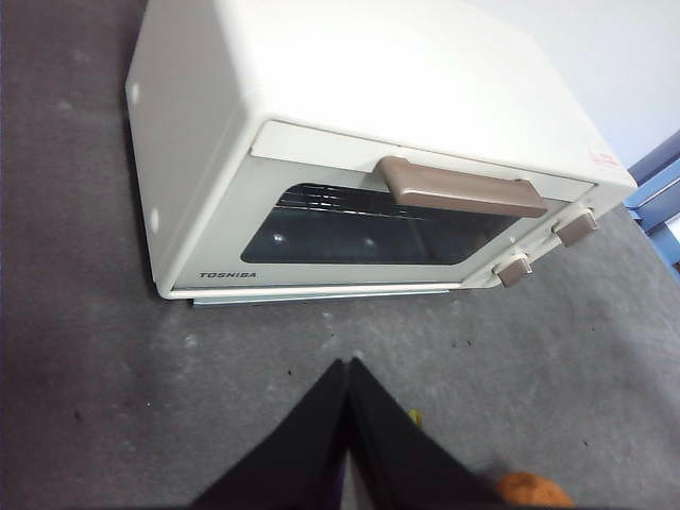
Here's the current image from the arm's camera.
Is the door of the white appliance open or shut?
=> It is shut.
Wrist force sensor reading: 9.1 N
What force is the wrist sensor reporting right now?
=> The wrist force sensor is reporting 9.1 N.
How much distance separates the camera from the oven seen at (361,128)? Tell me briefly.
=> 24.0 cm.
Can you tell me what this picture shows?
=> A white Toshiba toaster oven with a brown handle and two knobs sits on a dark grey surface, with a dark gripper and part of an orange object at the bottom edge.
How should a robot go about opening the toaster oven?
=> Grip the brown handle along the top of the door and pull it gently outward and down.
